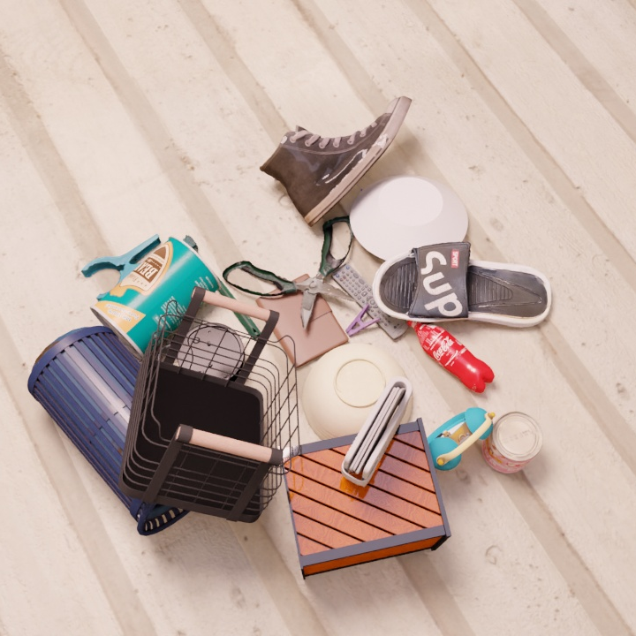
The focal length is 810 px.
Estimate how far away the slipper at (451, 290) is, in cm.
111.9
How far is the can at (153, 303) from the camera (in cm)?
109.6
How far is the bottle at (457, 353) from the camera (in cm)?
111.6
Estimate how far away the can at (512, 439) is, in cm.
105.4
